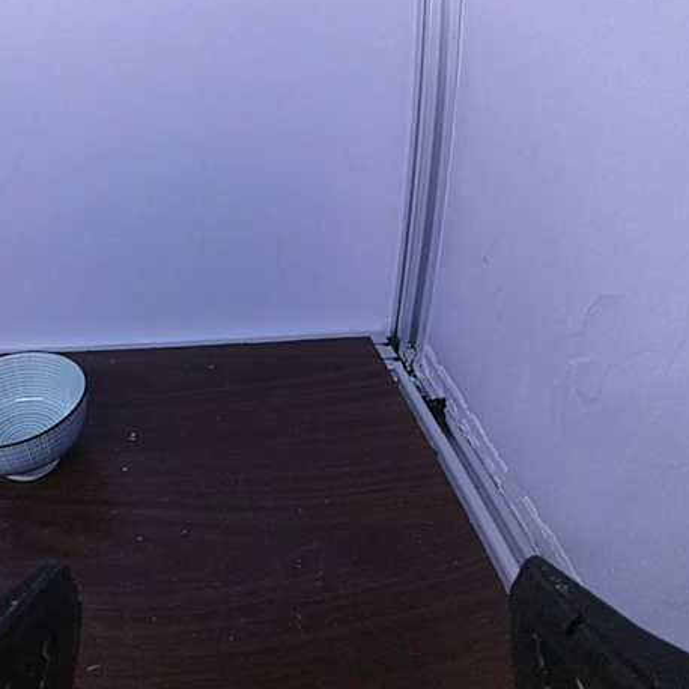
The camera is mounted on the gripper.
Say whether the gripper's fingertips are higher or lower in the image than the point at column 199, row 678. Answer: Higher.
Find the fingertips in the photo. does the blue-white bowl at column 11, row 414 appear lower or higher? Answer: Higher.
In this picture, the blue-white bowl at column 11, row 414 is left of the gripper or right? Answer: Left.
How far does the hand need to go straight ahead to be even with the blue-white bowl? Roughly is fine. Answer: Roughly 22 cm.
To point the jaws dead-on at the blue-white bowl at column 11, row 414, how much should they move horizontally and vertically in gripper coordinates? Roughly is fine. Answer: 20 cm left, 11 cm down.
